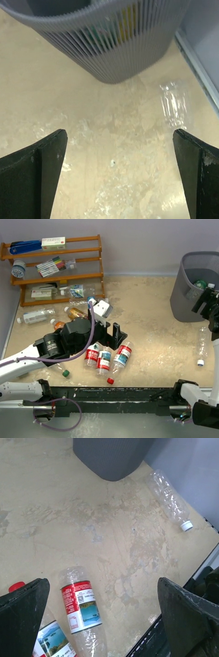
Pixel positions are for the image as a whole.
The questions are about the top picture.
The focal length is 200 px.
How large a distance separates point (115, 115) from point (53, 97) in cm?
15.6

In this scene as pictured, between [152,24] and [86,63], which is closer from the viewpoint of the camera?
[152,24]

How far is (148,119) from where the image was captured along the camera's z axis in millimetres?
432

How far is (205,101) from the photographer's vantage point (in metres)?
0.415

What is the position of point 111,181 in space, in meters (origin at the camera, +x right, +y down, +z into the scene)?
(0.006, 0.157, 0.429)

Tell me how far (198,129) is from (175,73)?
0.435 feet

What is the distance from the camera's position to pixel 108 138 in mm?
442

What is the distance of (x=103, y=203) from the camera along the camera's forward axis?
427 mm

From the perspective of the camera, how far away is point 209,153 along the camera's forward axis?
0.300ft

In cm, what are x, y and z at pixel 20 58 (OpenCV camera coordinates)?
(-22.1, -12.6, 50.3)

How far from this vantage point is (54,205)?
0.444m

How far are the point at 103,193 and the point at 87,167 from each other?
0.214ft

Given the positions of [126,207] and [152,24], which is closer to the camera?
[152,24]

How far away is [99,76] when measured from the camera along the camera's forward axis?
372 millimetres

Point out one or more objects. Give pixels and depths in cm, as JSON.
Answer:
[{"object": "bin", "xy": [107, 50], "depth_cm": 24.4}]

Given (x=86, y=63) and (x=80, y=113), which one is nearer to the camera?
(x=86, y=63)

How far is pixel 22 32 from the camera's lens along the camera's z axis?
1.676ft

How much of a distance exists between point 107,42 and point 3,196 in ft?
0.608
